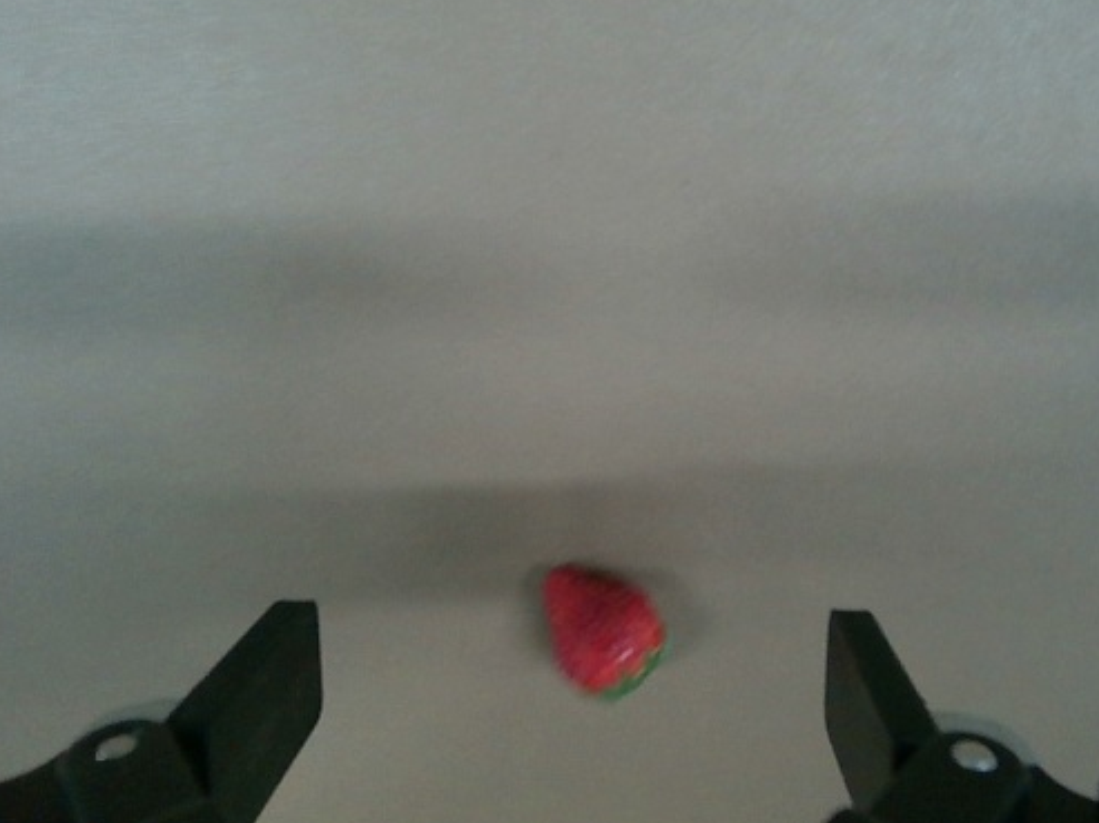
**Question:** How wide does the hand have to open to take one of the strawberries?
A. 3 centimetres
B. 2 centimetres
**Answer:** A

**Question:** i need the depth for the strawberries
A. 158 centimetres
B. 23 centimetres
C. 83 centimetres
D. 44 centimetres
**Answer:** B

